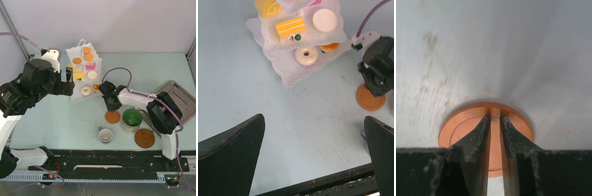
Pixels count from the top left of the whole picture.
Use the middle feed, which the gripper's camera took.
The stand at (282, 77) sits 384 mm from the gripper's fingertips.
